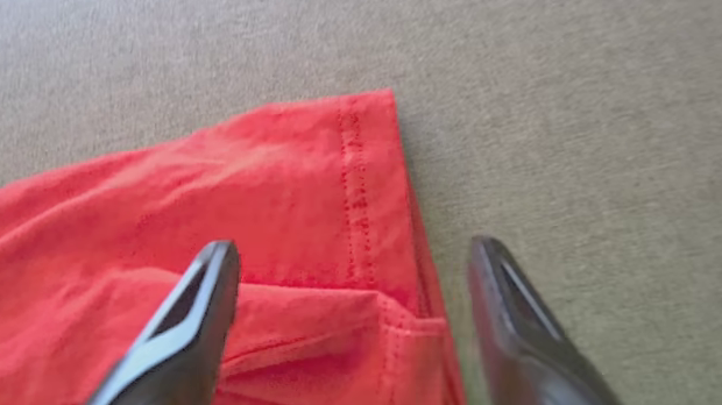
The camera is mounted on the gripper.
camera distance difference the spot at <200, 45> vs the spot at <122, 249>: 2.4 inches
distance camera to the spot at <48, 34>: 10.5 inches
spatial distance the spot at <687, 338> to the spot at <122, 249>: 6.5 inches
range to the spot at <687, 338>: 6.1 inches
the spot at <317, 308> z distance from camera: 5.8 inches
the spot at <673, 122> observed depth: 7.0 inches
measured distance the spot at <317, 308> to the spot at <673, 122>: 4.8 inches
3D dist the spot at <200, 45> to the spot at <0, 157>: 3.8 inches
